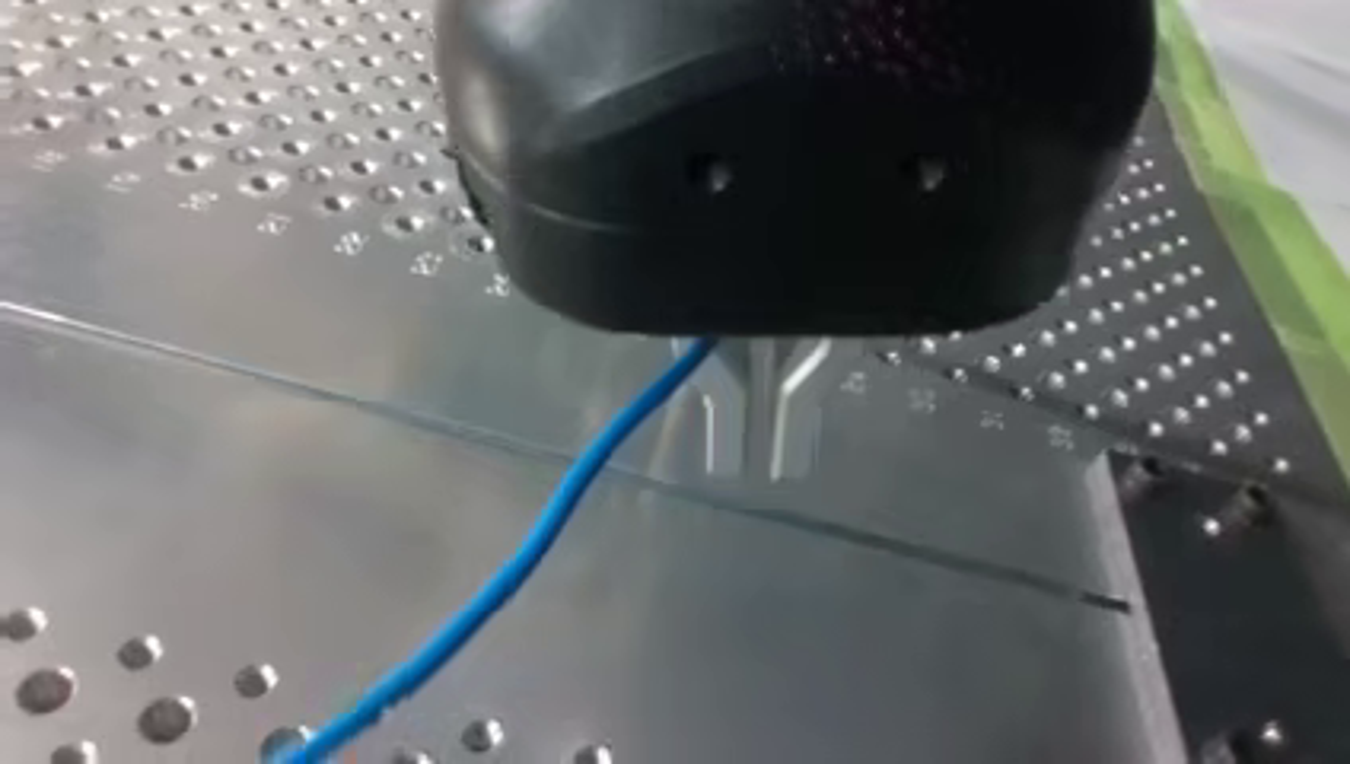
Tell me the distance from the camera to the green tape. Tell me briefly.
Estimated at 37.4 cm.
